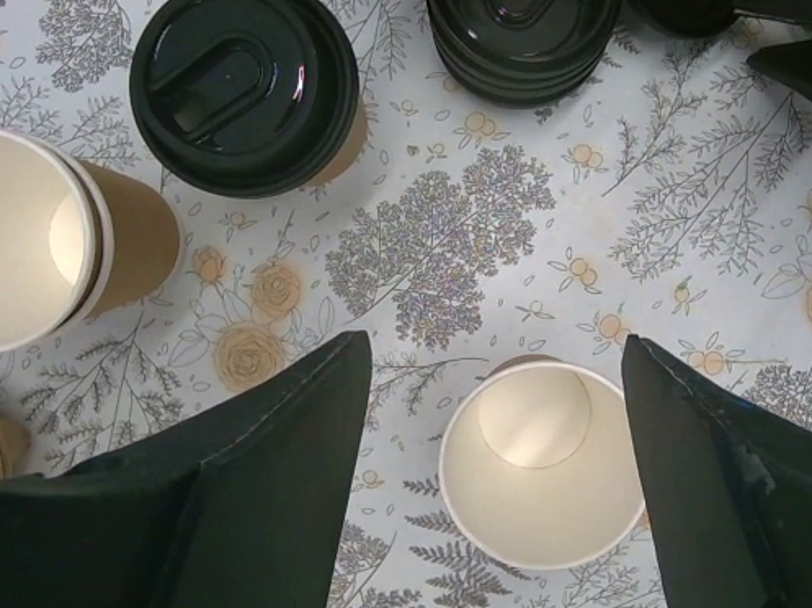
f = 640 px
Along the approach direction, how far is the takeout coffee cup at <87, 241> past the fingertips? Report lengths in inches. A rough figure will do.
3 in
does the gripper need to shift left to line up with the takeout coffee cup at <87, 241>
yep
